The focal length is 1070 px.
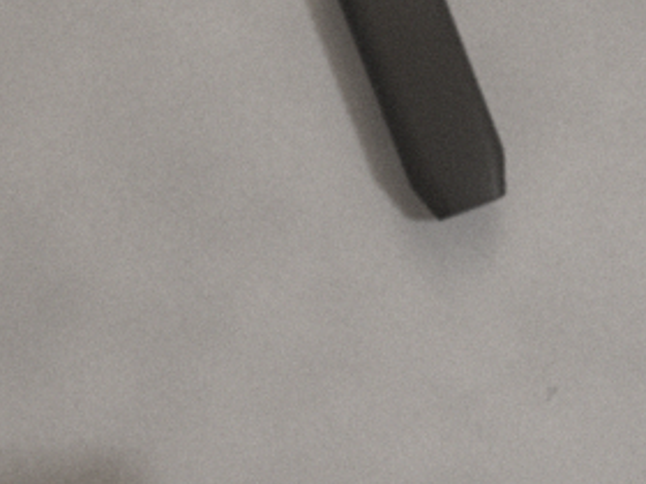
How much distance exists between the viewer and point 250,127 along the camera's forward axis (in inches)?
6.23

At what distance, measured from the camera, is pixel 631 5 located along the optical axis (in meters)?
0.162

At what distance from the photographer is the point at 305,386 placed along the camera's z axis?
15.4 centimetres

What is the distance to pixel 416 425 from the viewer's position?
0.503 ft

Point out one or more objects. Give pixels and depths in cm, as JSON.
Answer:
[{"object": "plug", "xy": [411, 54], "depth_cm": 15.3}]

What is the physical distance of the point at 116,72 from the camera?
0.159 m

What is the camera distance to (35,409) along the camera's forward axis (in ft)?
0.500

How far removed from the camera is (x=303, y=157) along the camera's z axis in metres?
0.158

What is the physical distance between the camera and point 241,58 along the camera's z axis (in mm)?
160
